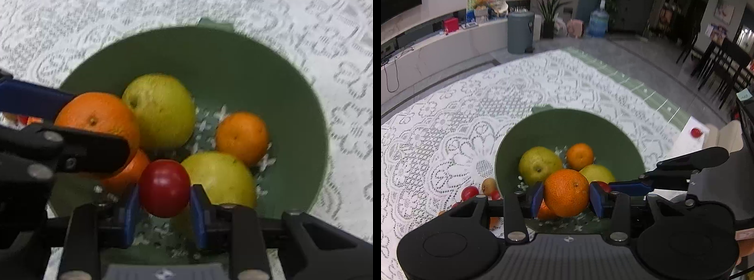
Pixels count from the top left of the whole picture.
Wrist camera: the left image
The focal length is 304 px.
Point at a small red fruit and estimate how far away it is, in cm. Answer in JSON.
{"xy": [164, 189], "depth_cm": 14.2}
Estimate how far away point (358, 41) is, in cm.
33.6
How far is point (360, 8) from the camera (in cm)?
38.4
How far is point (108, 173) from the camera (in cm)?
13.5
